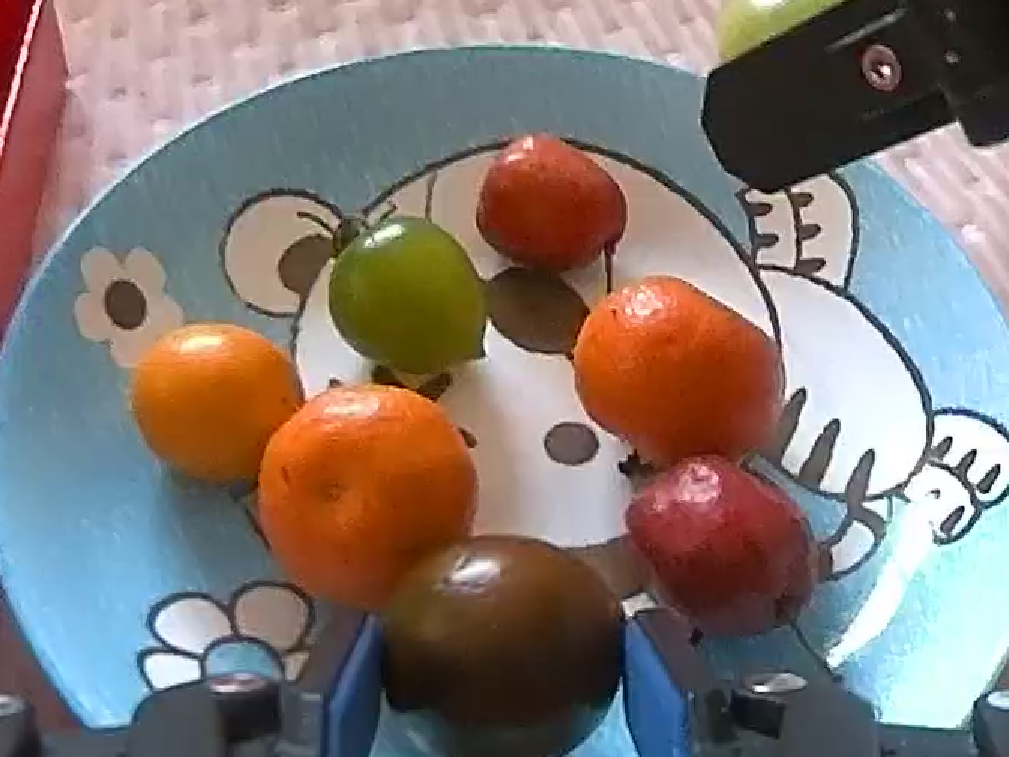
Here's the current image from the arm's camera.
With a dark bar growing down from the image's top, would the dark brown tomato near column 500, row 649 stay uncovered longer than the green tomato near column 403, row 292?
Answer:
yes
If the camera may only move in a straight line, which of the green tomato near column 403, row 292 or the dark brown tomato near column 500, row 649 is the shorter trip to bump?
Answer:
the dark brown tomato
